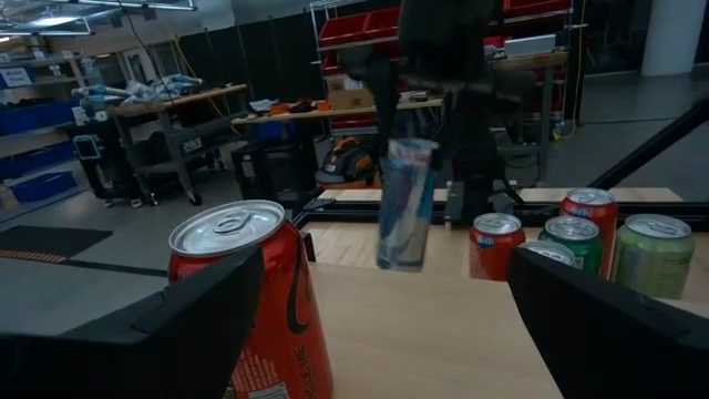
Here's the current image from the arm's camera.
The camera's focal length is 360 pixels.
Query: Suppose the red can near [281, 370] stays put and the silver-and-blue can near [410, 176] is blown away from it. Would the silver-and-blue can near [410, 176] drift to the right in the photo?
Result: Yes.
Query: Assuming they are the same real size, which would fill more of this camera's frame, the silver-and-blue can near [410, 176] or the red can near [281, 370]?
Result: The red can.
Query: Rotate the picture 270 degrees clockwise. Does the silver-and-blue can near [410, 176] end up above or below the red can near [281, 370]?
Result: Above.
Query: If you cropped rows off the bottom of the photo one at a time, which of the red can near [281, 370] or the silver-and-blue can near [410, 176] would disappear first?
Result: The red can.
